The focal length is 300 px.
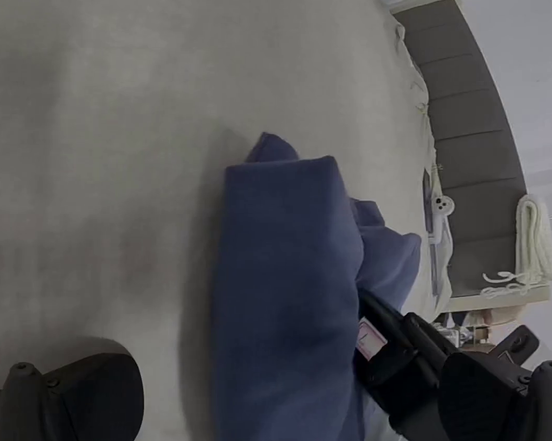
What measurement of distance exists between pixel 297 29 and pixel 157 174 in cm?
18.8

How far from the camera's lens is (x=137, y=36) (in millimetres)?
94

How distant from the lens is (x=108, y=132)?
0.086m

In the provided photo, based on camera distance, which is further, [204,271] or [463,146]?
[463,146]

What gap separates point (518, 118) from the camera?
1800mm

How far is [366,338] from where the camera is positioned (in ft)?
0.523

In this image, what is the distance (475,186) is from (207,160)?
86.2 centimetres

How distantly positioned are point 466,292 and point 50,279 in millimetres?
899

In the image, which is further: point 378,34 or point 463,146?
point 463,146

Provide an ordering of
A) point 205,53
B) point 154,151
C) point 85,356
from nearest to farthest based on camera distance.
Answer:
point 85,356 → point 154,151 → point 205,53

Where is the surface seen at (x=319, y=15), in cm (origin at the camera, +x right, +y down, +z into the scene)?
(4.4, -21.9, 26.2)

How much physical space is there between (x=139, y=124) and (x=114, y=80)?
1.9cm

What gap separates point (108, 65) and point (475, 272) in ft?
2.929

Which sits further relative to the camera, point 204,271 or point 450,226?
point 450,226

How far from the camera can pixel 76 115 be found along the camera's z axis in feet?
0.250

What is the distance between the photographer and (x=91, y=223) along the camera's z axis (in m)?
0.080

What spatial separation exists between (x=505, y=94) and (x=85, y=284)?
240.1 centimetres

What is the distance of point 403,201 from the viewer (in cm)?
45.5

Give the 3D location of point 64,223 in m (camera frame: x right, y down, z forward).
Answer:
(-0.062, 0.001, 0.072)

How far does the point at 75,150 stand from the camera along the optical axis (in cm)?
7.6

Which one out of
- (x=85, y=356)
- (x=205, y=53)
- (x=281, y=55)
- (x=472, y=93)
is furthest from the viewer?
(x=472, y=93)

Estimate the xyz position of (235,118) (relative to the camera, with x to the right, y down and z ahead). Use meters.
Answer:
(-0.021, -0.051, 0.141)

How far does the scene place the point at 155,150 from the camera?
10.2cm
